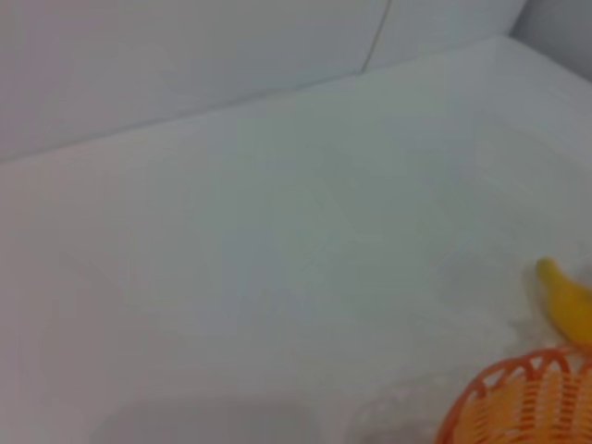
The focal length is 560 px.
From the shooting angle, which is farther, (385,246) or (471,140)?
(471,140)

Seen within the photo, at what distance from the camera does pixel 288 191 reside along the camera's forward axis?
0.441 m

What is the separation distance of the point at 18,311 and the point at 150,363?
75 mm

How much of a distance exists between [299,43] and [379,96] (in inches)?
5.36

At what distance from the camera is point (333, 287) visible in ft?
1.230

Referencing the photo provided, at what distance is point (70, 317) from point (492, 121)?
50.7cm

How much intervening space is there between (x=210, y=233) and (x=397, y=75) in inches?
15.01

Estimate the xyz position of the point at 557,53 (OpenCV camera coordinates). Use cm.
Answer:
(39.8, -25.5, 84.7)

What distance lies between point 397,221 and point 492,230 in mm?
88

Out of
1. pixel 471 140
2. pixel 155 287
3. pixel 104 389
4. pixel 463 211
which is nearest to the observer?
pixel 104 389

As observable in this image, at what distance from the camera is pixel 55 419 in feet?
0.861

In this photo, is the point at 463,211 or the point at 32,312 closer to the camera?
the point at 32,312

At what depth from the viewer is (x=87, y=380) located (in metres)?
0.281

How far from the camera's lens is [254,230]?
15.63 inches

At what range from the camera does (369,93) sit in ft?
2.002

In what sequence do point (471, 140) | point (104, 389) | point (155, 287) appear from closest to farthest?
point (104, 389) < point (155, 287) < point (471, 140)

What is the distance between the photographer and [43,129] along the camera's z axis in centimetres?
38.0

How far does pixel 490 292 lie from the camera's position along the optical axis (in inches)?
16.22

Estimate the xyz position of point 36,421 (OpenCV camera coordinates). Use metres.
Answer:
(-0.115, 0.090, 0.259)

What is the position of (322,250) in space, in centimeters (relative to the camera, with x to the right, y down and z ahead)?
(2.3, 1.8, 39.9)

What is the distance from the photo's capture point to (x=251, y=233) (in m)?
0.393

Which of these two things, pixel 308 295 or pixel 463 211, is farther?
pixel 463 211

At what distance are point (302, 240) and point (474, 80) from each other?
42.9cm
